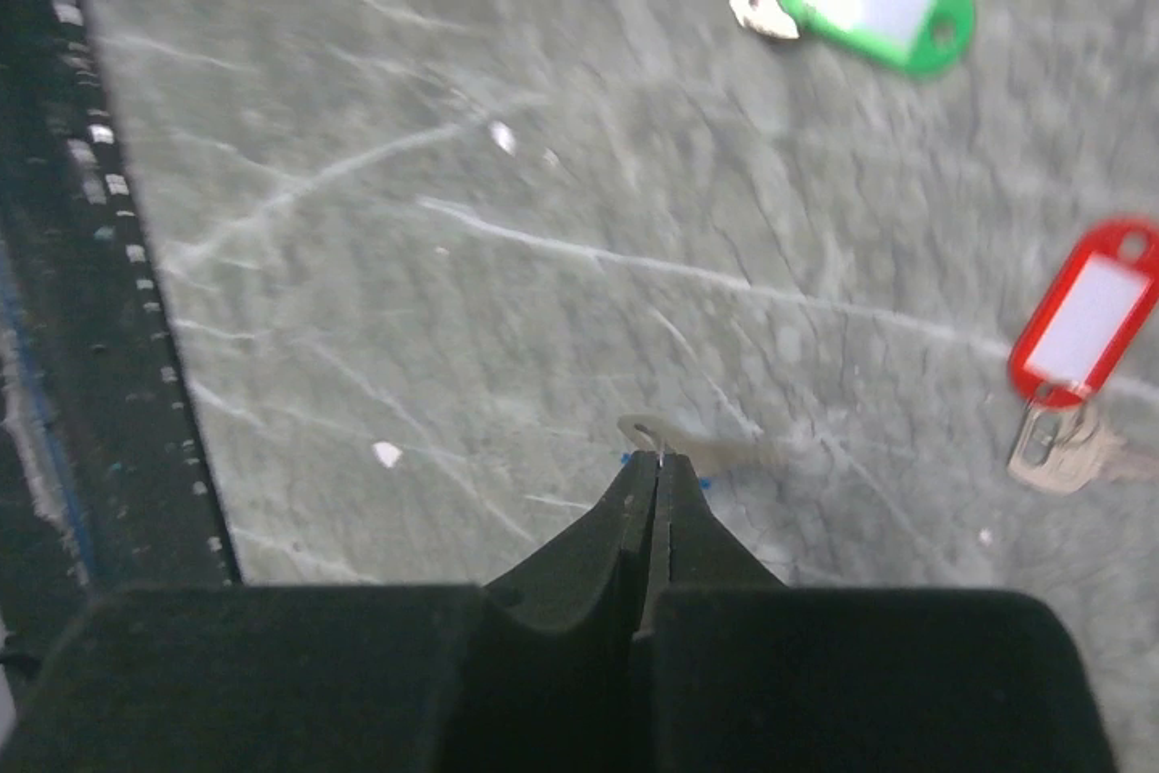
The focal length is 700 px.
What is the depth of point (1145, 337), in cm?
16.9
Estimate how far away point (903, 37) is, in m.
0.165
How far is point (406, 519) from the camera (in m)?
0.229
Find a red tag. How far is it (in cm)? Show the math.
Location: (1111, 282)
Endpoints: (1033, 400), (1150, 221)
Size in pixels = √((1150 − 1033)² + (400 − 221)²) = 214 px
Real size ≈ 4.9 cm
Depth = focal length × real size / size in pixels = 700 × 4.9 / 214 = 16.0 cm
